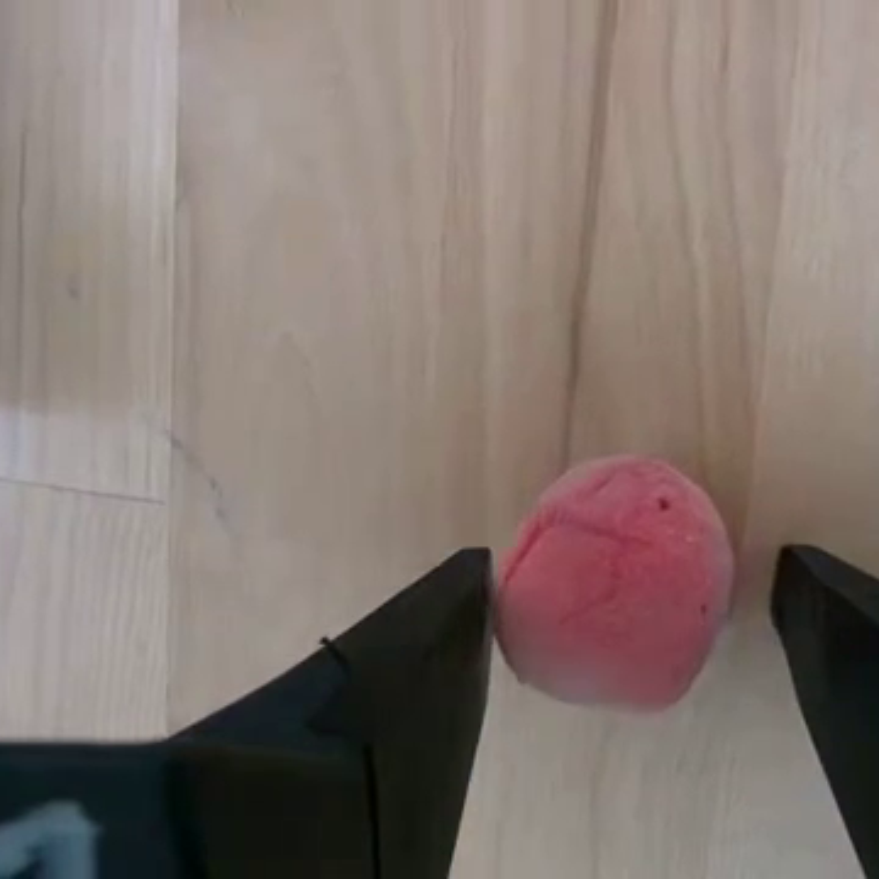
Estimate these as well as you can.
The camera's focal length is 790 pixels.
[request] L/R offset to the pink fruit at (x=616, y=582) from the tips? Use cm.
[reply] Left by 0.4 cm
